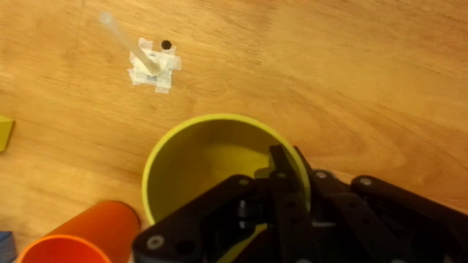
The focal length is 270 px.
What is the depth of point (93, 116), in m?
0.265
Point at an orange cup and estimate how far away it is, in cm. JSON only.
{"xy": [102, 226], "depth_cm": 22.7}
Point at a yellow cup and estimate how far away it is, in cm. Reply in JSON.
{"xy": [215, 157], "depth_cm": 19.9}
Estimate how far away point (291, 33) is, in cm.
24.8
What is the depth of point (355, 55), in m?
0.252
